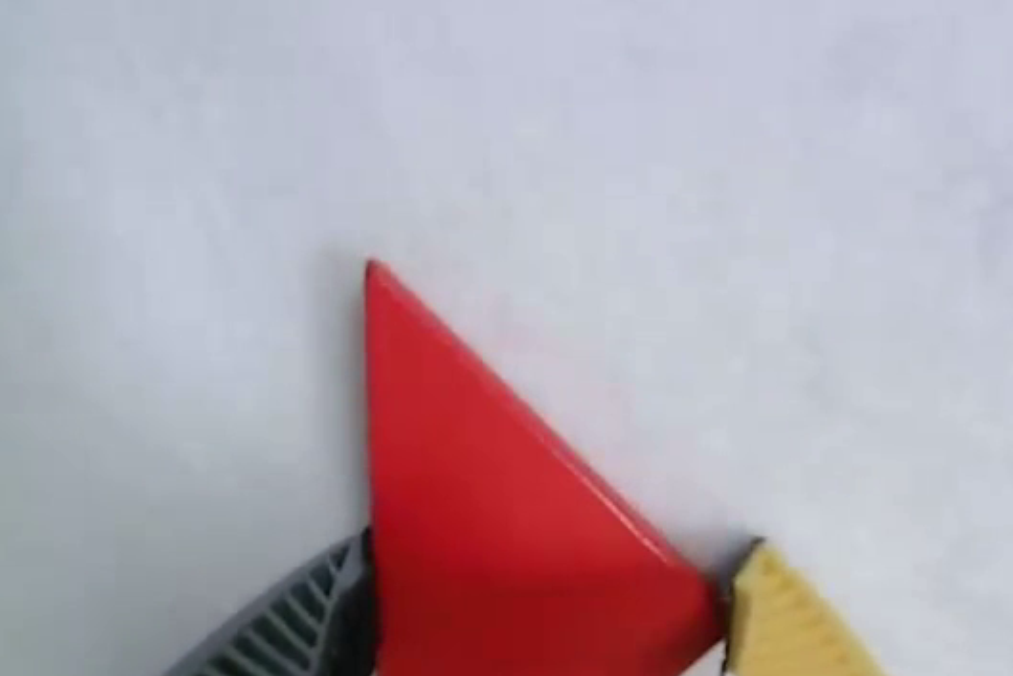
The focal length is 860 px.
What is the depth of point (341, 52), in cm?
10.3
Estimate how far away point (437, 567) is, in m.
0.12
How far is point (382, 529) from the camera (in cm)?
11.7
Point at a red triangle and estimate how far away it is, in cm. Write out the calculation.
Pixel: (539, 609)
Edges: (377, 568), (679, 558)
Size in pixels = √((679 - 377)² + (568 - 558)²) = 302 px
True size ≈ 4.1 cm
Depth = focal length × true size / size in pixels = 860 × 4.1 / 302 = 11.7 cm
